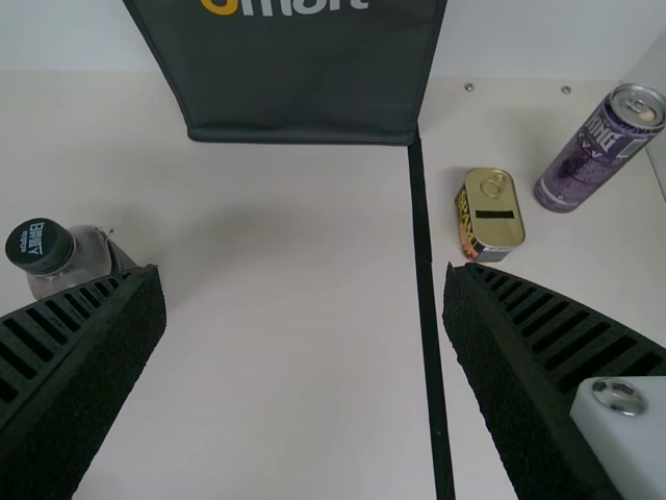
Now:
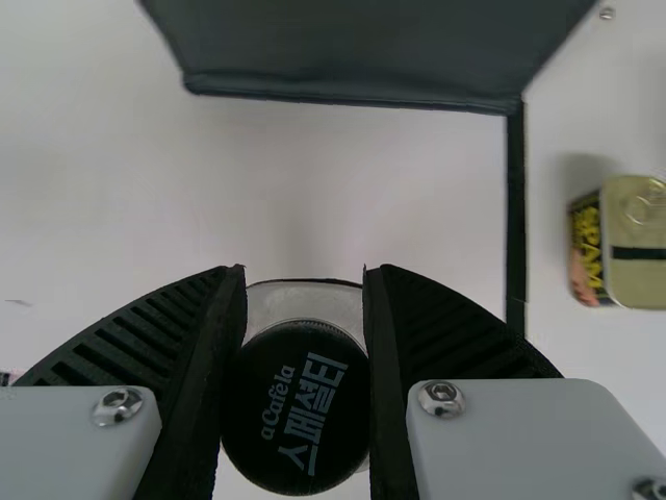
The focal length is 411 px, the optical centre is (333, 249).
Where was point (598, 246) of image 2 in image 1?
[468, 212]
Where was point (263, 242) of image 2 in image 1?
[242, 230]
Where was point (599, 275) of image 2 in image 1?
[471, 230]
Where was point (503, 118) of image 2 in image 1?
[406, 148]
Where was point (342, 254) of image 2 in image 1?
[298, 236]
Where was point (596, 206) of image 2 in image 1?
[464, 188]
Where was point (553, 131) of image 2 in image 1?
[441, 155]
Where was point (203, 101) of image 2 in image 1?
[204, 147]
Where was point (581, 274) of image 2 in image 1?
[465, 237]
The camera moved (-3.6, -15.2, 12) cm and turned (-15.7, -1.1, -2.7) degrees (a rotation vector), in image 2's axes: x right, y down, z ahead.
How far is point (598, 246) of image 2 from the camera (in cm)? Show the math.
Match in image 1: (468, 212)
Lens distortion: small
With the camera's turn undone = (468, 212) rotated by (15.7, 1.1, 2.7) degrees = (490, 99)
Parallax in y = 99 − 246 = -147 px
Pixels from centre = 99 − 249 = -150 px
Depth = (focal length × move down − pixels from centre × move ahead) ÷ parallax = (411 × (-15.2) − (-150) × 12) ÷ (-147) = (-6247.2 − (-1800)) ÷ (-147) = -4447.2 ÷ (-147) = 30.3 cm
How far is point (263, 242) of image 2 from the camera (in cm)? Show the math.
Match in image 1: (242, 230)
Lens distortion: small
With the camera's turn undone = (242, 230) rotated by (15.7, 1.1, 2.7) degrees = (249, 109)
Parallax in y = 109 − 242 = -133 px
Pixels from centre = 109 − 249 = -140 px
Depth = (focal length × move down − pixels from centre × move ahead) ÷ parallax = (411 × (-15.2) − (-140) × 12) ÷ (-133) = (-6247.2 − (-1680)) ÷ (-133) = -4567.2 ÷ (-133) = 34.3 cm
